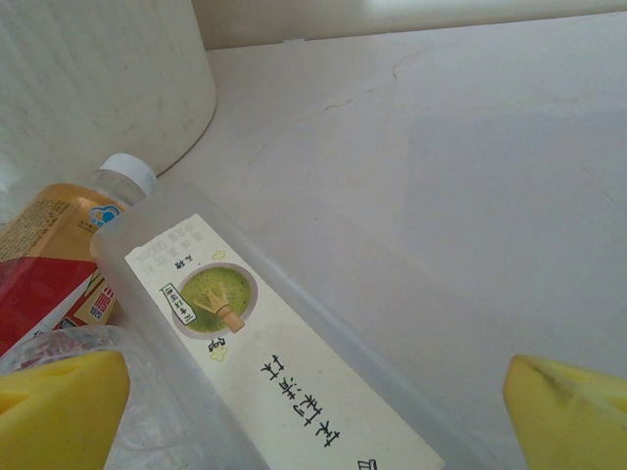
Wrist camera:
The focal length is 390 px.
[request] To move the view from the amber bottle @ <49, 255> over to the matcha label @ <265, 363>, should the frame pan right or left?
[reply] right
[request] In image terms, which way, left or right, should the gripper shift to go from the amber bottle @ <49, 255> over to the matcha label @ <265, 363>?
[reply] right
